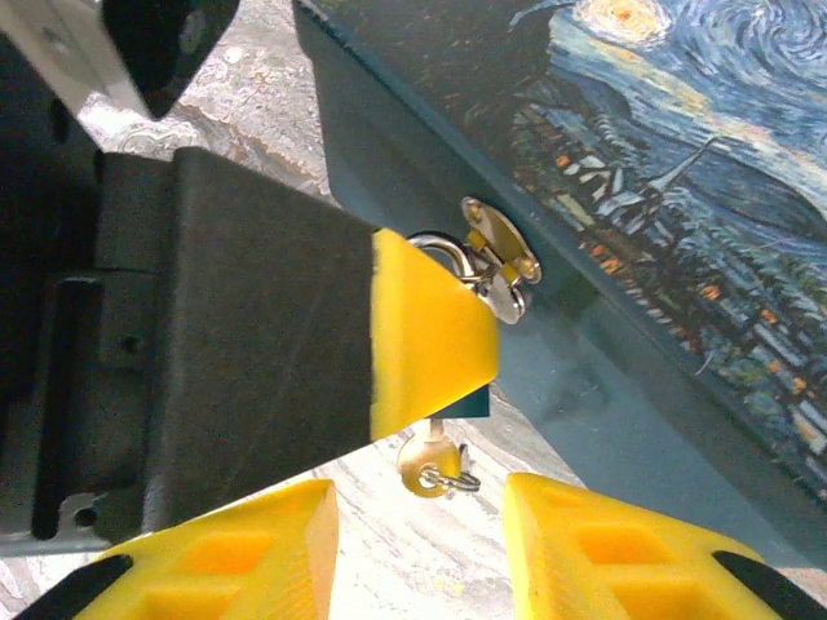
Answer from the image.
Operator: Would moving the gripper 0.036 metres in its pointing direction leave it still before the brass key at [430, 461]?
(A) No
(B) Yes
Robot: A
